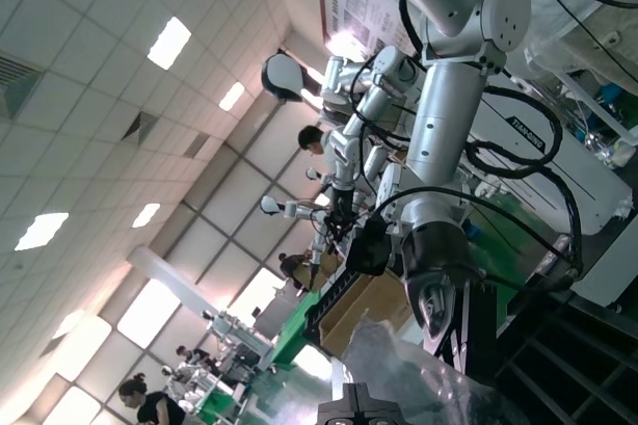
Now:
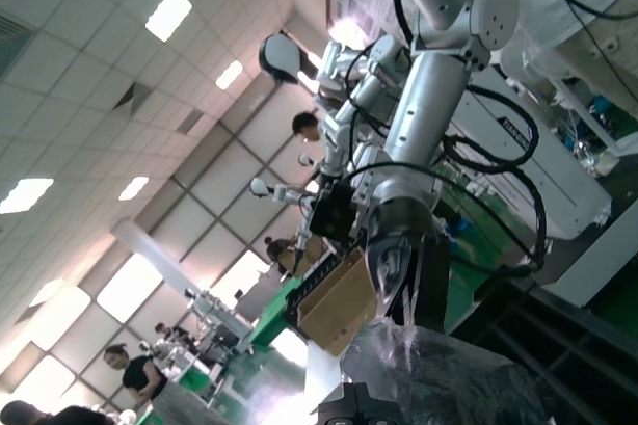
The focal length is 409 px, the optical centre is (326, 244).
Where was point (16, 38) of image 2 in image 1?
[25, 80]
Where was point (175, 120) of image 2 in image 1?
[181, 145]
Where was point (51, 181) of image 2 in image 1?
[66, 215]
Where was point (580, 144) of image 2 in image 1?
[591, 136]
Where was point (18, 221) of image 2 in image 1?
[37, 257]
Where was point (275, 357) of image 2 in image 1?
[298, 374]
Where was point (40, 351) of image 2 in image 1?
[65, 382]
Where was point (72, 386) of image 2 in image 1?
[98, 415]
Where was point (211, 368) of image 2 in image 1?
[234, 388]
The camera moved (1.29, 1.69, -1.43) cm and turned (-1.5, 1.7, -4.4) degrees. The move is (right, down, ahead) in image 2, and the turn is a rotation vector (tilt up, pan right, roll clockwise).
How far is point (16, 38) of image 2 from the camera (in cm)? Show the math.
In image 1: (25, 80)
Lens distortion: small
With the camera's turn undone = (25, 80) rotated by (1.5, -1.7, 4.4) degrees = (17, 40)
Shift in y = 40 − 38 = 2 px, too small to triangulate
Depth ≈ 309.0 cm
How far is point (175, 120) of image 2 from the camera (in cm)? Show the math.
In image 1: (181, 145)
Lens distortion: small
With the camera's turn undone = (181, 145) rotated by (1.5, -1.7, 4.4) degrees = (175, 121)
Shift in y = 121 − 120 = 1 px, too small to triangulate
Depth ≈ 598.1 cm
